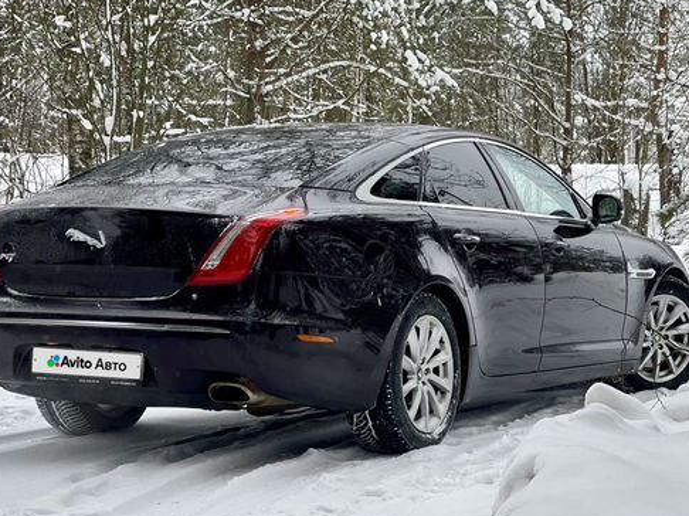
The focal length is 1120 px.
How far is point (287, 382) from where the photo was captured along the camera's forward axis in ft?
14.5

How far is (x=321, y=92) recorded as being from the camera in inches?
686

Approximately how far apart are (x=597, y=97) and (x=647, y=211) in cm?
1016

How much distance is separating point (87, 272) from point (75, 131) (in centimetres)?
921

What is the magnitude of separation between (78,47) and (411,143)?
548 centimetres

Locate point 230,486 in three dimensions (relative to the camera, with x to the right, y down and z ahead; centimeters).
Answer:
(-43, 87, 428)

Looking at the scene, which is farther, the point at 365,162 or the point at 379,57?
the point at 379,57

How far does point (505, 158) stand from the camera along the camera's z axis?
614 cm

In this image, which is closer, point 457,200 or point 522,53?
point 457,200

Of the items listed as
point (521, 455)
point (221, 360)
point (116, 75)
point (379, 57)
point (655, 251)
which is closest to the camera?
point (521, 455)

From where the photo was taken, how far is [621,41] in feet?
61.3

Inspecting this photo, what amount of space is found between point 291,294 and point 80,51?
624 centimetres

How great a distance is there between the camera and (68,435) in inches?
217

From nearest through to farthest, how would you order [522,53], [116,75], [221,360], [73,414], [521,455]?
[521,455] → [221,360] → [73,414] → [116,75] → [522,53]

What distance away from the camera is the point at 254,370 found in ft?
14.4

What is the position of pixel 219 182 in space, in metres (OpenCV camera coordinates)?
(-0.53, -0.32, 4.80)

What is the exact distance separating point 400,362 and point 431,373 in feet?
1.19

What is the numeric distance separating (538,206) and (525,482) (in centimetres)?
313

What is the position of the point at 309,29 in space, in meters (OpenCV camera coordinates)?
(-0.43, -2.87, 14.20)

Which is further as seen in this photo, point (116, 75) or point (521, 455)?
point (116, 75)

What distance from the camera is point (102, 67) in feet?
34.3

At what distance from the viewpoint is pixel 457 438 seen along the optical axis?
538 cm

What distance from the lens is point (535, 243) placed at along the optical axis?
586cm
